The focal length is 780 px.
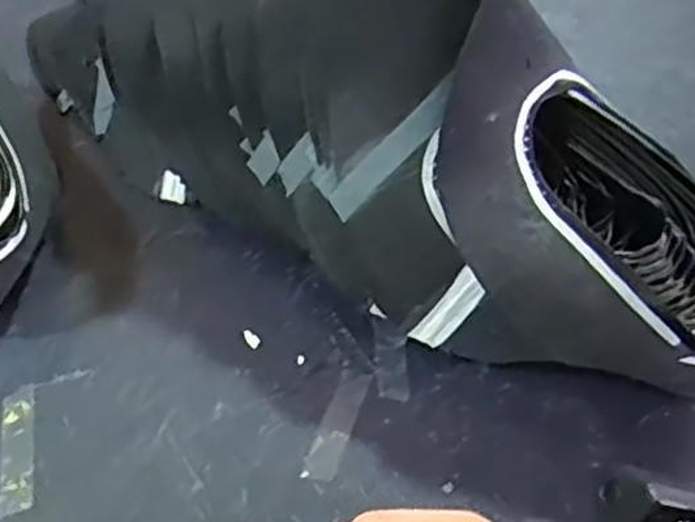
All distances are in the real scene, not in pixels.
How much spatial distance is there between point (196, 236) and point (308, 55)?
0.13 metres

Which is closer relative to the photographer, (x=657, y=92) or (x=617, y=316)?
(x=617, y=316)

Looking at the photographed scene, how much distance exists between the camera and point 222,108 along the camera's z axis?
42.1 cm

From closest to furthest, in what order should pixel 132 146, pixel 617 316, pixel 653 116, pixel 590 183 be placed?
1. pixel 617 316
2. pixel 590 183
3. pixel 132 146
4. pixel 653 116

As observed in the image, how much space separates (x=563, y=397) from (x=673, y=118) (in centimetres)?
25.8

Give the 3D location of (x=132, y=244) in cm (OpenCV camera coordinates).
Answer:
(-12.9, -0.9, 46.3)

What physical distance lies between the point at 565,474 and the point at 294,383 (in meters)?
0.14

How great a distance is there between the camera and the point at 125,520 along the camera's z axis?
0.36 meters

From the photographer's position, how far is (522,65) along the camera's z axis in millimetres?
391

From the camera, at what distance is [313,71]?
1.311 ft

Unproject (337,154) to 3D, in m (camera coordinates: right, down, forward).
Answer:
(-0.005, -0.053, 0.394)

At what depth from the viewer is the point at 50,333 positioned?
0.42m

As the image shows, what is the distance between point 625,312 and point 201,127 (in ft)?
0.79

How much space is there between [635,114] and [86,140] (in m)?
0.40

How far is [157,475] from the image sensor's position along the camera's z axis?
14.68 inches

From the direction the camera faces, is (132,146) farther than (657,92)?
No

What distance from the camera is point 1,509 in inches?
14.02

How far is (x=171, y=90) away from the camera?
432 mm

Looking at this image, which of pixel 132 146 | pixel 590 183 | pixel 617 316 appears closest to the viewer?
pixel 617 316

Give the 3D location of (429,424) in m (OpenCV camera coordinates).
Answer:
(0.042, 0.084, 0.393)

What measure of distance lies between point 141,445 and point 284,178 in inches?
6.15

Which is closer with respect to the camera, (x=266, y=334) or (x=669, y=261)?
(x=669, y=261)

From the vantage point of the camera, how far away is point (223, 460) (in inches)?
14.90
